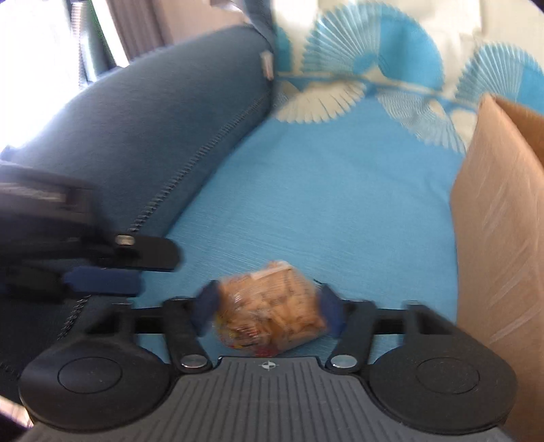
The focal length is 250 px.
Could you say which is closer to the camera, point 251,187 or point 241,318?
point 241,318

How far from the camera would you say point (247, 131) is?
0.389 metres

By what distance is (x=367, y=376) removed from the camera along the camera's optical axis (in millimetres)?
51

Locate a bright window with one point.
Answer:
(40, 68)

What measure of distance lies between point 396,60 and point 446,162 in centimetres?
21.9

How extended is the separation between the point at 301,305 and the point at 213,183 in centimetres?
23.4

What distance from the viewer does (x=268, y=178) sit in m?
0.297

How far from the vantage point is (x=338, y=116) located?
0.370m

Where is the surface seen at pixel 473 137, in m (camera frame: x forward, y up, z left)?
(0.179, 0.089, -0.202)

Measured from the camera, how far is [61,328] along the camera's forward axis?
147 millimetres

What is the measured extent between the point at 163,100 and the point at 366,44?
0.354 m

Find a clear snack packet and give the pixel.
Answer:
[272,306]

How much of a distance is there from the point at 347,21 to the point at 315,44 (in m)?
0.078

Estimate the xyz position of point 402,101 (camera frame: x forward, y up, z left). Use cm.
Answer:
(36.6, 22.5, -23.7)

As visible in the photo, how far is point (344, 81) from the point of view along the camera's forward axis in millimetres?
387

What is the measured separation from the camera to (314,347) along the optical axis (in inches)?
5.77

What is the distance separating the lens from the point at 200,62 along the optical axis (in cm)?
27.3

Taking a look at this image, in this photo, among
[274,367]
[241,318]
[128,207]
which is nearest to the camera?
[274,367]

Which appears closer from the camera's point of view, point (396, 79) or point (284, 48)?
point (396, 79)
